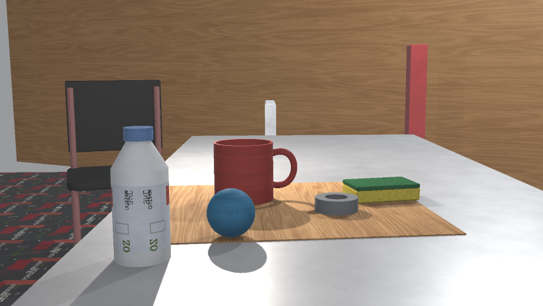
Which one's nearer, the bottle at (140,201) or the mug at (249,167)?

Should be the bottle.

Please determine whether the point at (130,128) is closer to the camera than the sponge at (382,189).

Yes

what depth is the point at (176,234) at

Estimated at 28 inches.

In this picture, how far from the camera is the point at (454,272)?

I'd say 23 inches.

